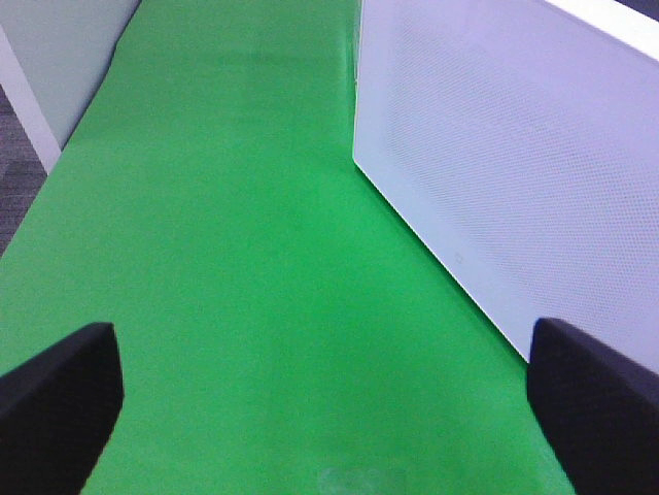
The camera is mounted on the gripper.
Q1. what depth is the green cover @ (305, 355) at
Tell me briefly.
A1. Depth: 15.3 inches.

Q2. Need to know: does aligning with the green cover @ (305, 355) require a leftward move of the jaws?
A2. Yes.

